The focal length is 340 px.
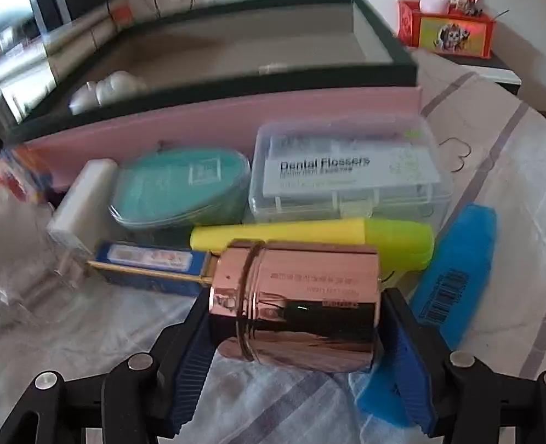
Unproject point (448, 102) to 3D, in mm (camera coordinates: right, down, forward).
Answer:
(130, -89, 216)

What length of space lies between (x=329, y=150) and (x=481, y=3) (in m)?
1.399

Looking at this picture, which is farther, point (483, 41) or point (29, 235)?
point (483, 41)

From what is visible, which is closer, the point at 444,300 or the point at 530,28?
the point at 444,300

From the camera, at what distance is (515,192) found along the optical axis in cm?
15.2

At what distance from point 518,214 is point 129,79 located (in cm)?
25.8

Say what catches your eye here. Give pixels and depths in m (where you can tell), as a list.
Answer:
- blue pouch (455, 275): 0.116 m
- yellow marker (314, 233)
- teal tin (181, 188): 0.157 m
- shiny copper jar (299, 308): 0.094 m

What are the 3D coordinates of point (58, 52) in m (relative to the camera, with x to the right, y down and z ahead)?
(-0.692, -0.523, 0.815)

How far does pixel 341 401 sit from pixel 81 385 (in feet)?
0.280

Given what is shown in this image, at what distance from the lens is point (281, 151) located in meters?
0.157

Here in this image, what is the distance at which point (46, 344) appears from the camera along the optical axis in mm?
136

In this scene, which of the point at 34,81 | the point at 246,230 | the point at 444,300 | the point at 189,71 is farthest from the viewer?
the point at 34,81

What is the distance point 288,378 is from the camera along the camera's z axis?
0.383 ft

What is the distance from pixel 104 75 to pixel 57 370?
0.296 m

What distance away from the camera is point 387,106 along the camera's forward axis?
6.35 inches

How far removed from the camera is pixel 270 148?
6.34 inches

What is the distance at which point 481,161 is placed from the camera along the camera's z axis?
6.75 inches

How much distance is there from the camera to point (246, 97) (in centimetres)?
16.5
